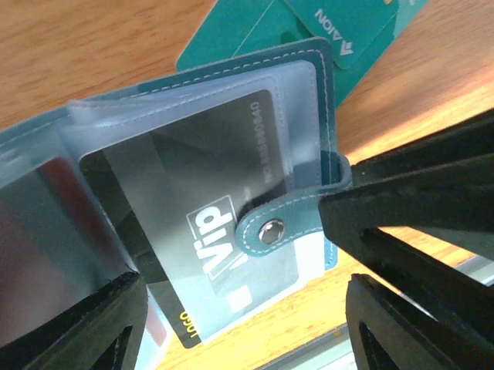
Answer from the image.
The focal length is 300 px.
Q: If the teal card at <350, 23> tows the thin card at <174, 186> behind it, which way is the pair heading in the image, left or right?
A: right
Q: Suppose a coordinate system puts the thin card at <174, 186> at a higher x than the teal card at <350, 23>. Toward which image side, right or left, does x increase?
A: left
